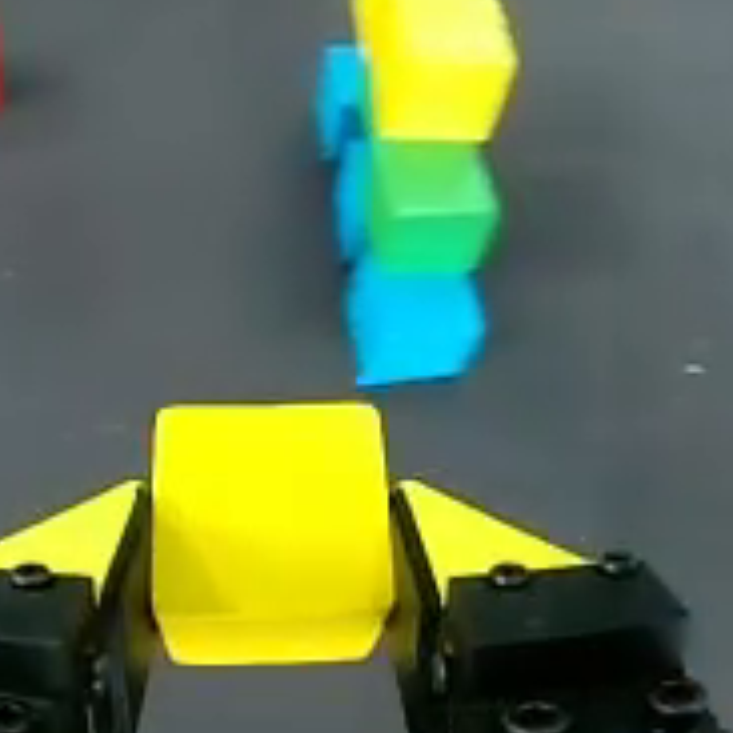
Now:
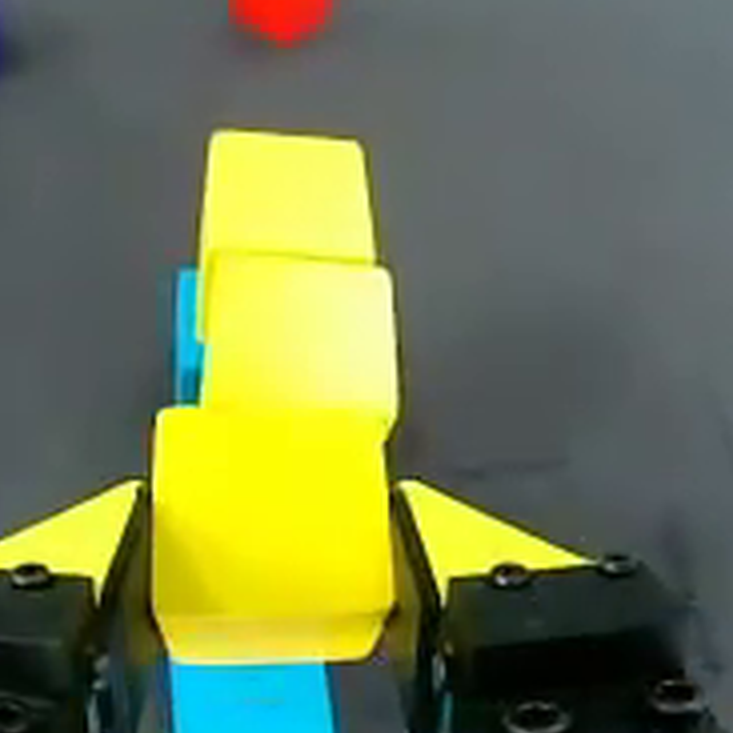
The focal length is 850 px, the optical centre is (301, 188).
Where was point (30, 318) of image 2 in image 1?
[207, 98]
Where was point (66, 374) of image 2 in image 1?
[242, 132]
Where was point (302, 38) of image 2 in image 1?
out of view
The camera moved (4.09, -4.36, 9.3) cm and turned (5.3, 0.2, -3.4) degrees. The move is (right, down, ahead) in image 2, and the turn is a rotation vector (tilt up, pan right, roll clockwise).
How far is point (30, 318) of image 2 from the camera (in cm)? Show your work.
Same point in image 1: (207, 98)
Lens distortion: too large to triangulate
Estimated depth ~ 23.0 cm
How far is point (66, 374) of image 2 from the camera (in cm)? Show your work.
Same point in image 1: (242, 132)
Lens distortion: too large to triangulate
Estimated depth ~ 21.9 cm
